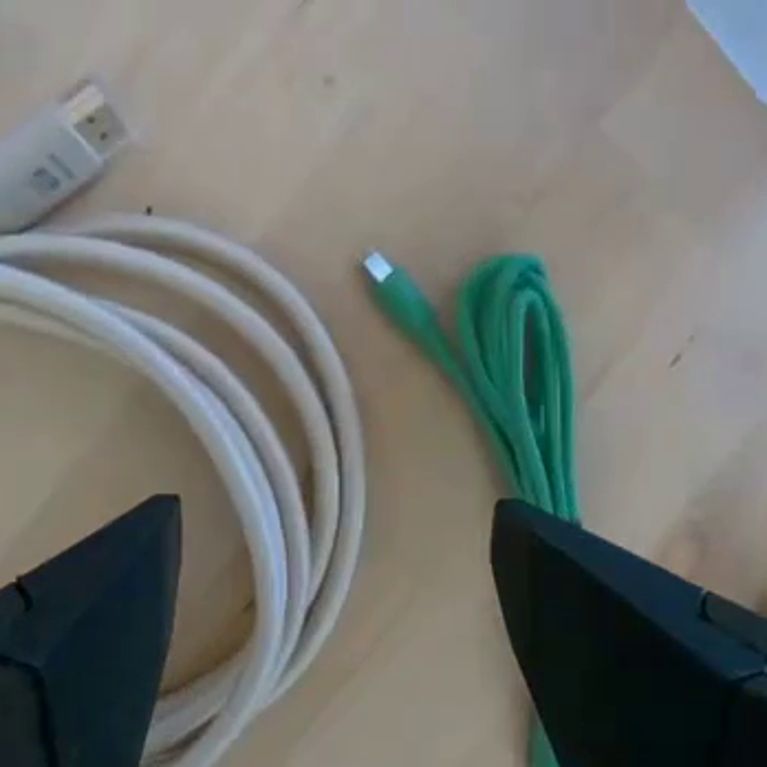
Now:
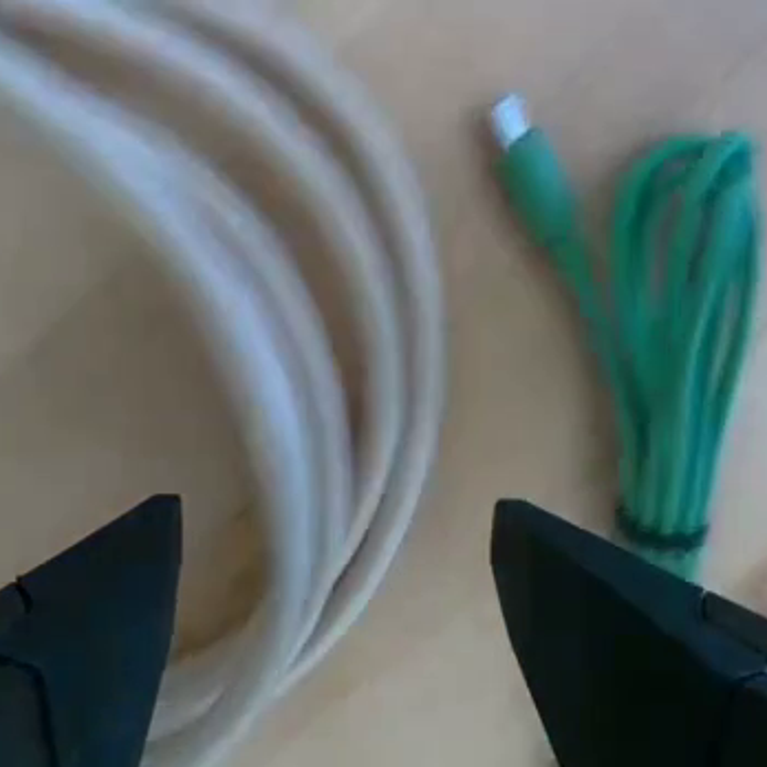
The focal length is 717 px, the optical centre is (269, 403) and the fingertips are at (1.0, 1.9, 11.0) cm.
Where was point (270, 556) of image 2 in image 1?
[254, 594]
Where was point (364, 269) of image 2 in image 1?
[292, 368]
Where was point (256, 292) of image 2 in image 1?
[216, 395]
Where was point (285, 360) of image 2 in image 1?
[239, 434]
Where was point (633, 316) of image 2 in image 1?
[487, 380]
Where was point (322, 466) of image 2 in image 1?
[283, 509]
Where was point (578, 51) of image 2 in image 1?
[415, 216]
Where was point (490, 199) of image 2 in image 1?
[374, 316]
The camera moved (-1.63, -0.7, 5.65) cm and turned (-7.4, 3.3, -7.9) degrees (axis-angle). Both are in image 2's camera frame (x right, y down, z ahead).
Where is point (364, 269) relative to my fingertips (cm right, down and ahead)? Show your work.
In image 1: (292, 368)
Lens distortion: small
Without the rotation = (292, 368) rotated by (7.4, -3.3, 7.9) degrees = (262, 275)
Parallax in x = 262 - 364 = -102 px
Pixels from centre = 262 - 269 = -7 px
Depth = (focal length * move right - pixels from centre * move ahead) / parallax = (717 * (-1.63) - (-7) * 5.65) / (-102) = (-1168.71 - (-39.55)) / (-102) = -1129.16 / (-102) = 11.1 cm
Right of the camera = (x - centre x) * depth / focal length = (364 - 269) * 11.1 / 717 = 1.5 cm
Down from the camera = (y - centre y) * depth / focal length = (269 - 403) * 11.1 / 717 = -2.1 cm
Offset = (right, down, depth) - fingertips = (1.5, -2.1, 11.1) - (1.0, 1.9, 11.0) = (0.5, -4.0, 0.1) cm
Between the fingers? no
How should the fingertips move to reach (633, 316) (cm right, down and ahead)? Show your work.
In image 1: (487, 380)
Lens distortion: small
Without the rotation = (487, 380) rotated by (7.4, -3.3, 7.9) degrees = (452, 315)
Parallax in x = 452 - 633 = -181 px
Pixels from centre = 452 - 269 = 183 px
Depth = (focal length * move right - pixels from centre * move ahead) / parallax = (717 * (-1.63) - 183 * 5.65) / (-181) = (-1168.71 - 1033.95) / (-181) = -2202.66 / (-181) = 12.2 cm
Right of the camera = (x - centre x) * depth / focal length = (633 - 269) * 12.2 / 717 = 6.2 cm
Down from the camera = (y - centre y) * depth / focal length = (316 - 403) * 12.2 / 717 = -1.5 cm
Offset = (right, down, depth) - fingertips = (6.2, -1.5, 12.2) - (1.0, 1.9, 11.0) = (5.2, -3.4, 1.2) cm
Between the fingers? no
